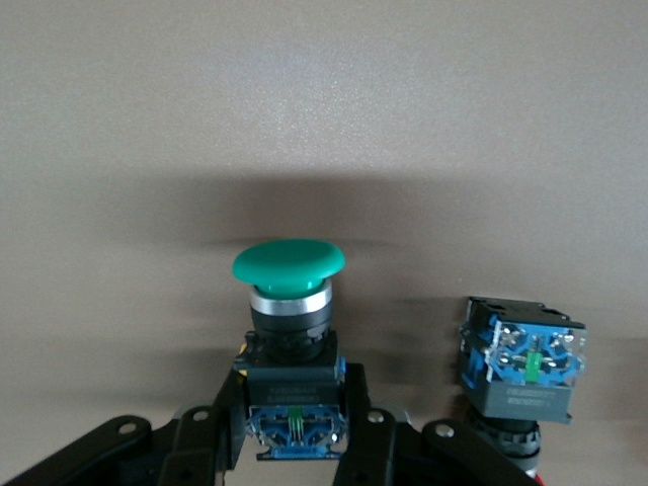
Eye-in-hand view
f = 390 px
So how long's the green-capped button? Give it in centimetres. Roughly is fine.
Physically, the green-capped button is about 4 centimeters in length.
